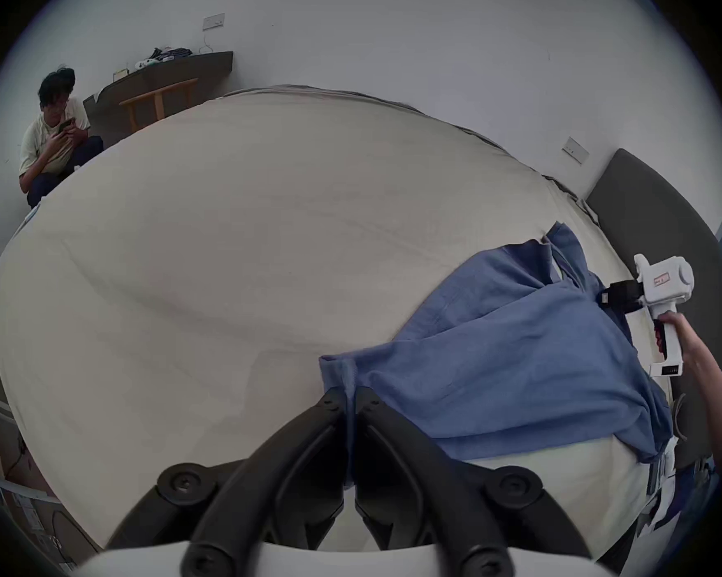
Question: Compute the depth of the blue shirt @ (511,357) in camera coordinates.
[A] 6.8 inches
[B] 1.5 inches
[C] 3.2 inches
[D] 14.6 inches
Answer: [A] 6.8 inches

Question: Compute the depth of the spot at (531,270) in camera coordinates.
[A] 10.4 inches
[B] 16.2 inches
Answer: [A] 10.4 inches

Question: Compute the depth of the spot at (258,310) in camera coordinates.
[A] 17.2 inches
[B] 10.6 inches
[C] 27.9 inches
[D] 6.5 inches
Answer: [D] 6.5 inches

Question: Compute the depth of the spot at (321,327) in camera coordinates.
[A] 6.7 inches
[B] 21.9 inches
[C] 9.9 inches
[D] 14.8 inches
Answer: [A] 6.7 inches

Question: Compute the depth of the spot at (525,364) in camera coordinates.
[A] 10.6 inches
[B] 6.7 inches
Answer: [B] 6.7 inches

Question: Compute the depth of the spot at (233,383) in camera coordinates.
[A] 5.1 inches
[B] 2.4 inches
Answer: [A] 5.1 inches

